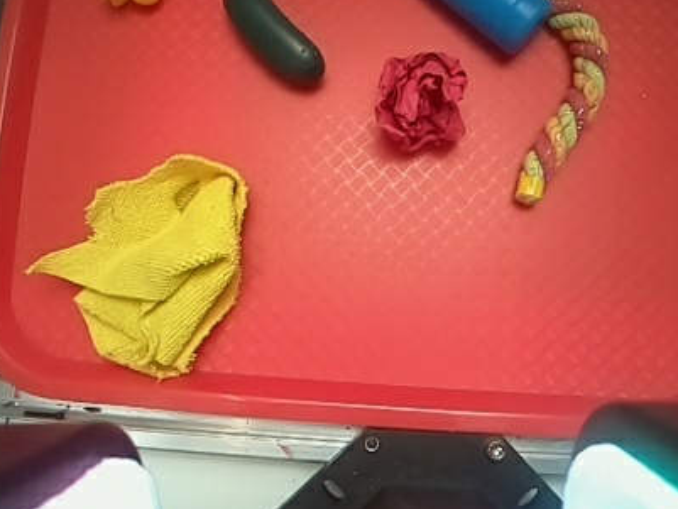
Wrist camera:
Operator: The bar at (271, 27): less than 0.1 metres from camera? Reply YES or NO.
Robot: NO
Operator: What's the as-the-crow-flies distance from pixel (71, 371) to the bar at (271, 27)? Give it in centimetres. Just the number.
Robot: 20.6
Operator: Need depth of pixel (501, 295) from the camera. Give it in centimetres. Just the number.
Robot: 28.8
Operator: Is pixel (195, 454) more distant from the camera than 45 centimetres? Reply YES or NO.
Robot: NO
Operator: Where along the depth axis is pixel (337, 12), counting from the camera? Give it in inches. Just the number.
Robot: 12.0
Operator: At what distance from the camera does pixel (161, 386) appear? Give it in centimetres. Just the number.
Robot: 27.5
